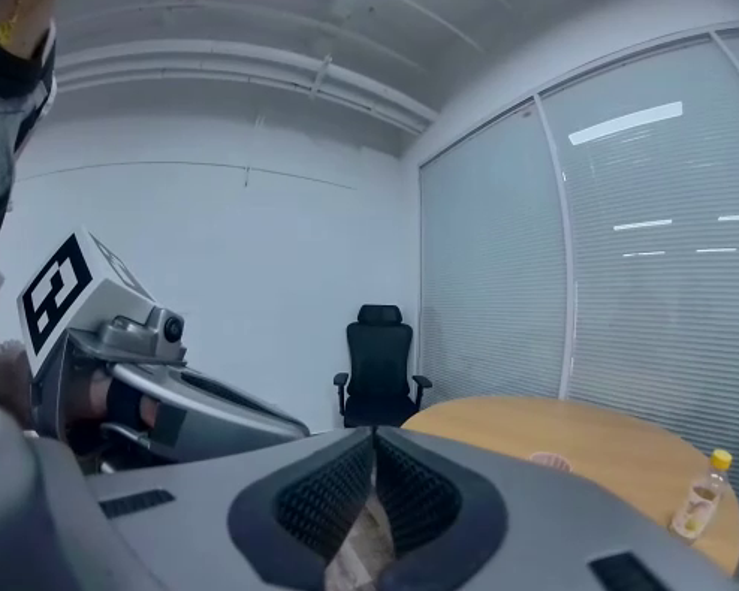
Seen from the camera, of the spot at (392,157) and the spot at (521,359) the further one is the spot at (392,157).
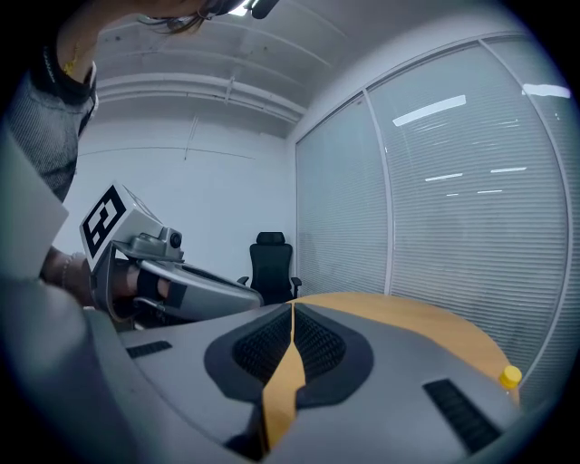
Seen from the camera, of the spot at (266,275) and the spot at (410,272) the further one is the spot at (266,275).
